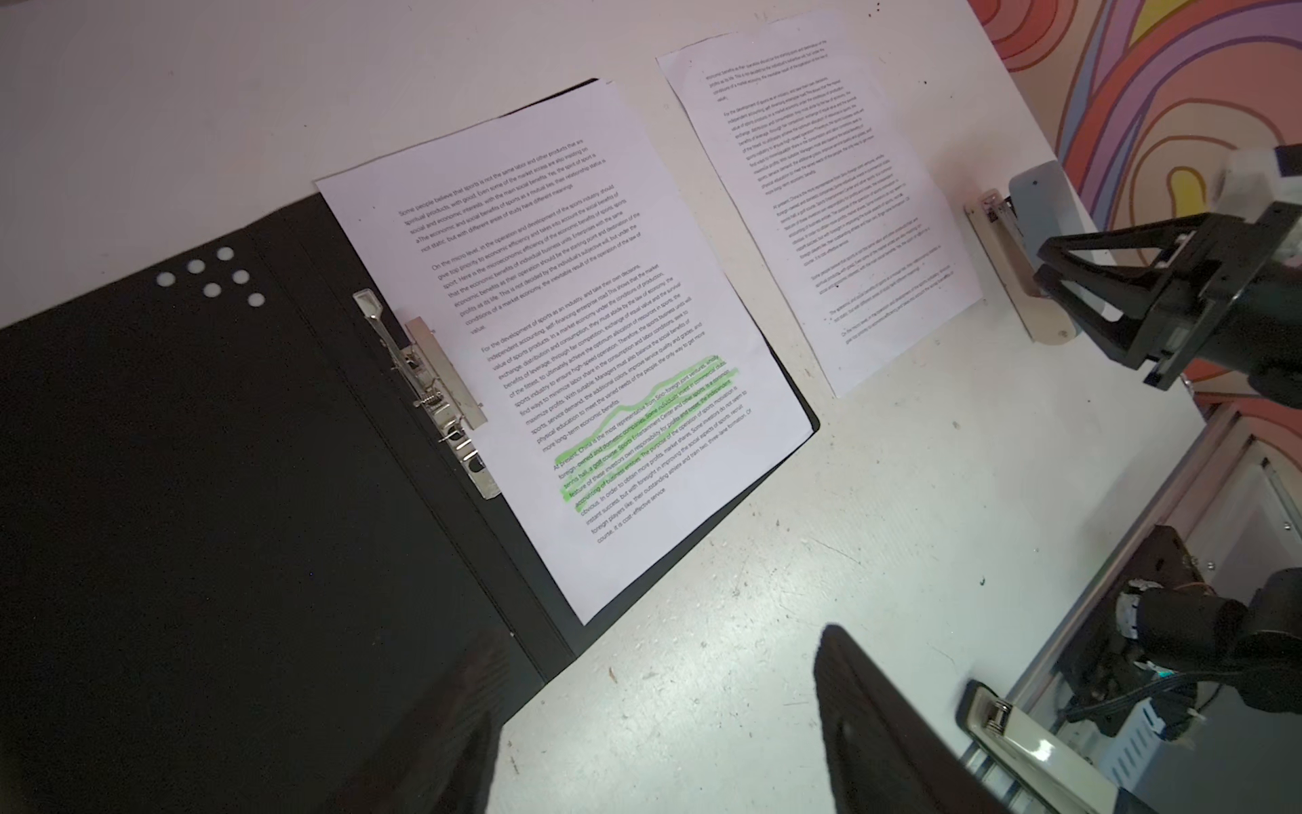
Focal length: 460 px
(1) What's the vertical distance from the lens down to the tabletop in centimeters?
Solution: roughly 30.0 cm
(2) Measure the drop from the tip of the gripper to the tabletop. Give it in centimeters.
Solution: roughly 20.3 cm
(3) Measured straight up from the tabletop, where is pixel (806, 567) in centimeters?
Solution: roughly 0.0 cm
